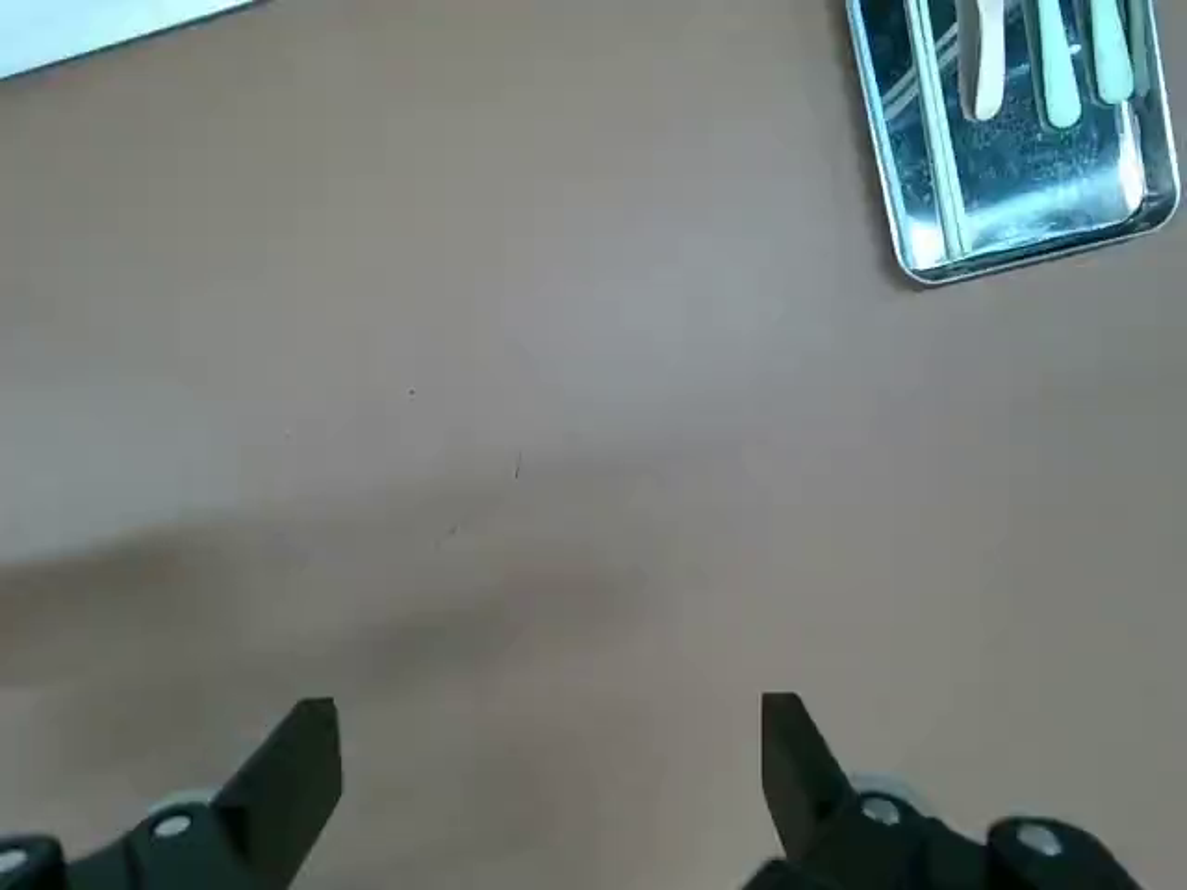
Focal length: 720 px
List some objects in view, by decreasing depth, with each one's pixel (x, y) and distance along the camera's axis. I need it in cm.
white utensil handle: [1063, 106]; 50.0 cm
white utensil handle: [1115, 75]; 49.7 cm
white utensil handle: [989, 88]; 49.5 cm

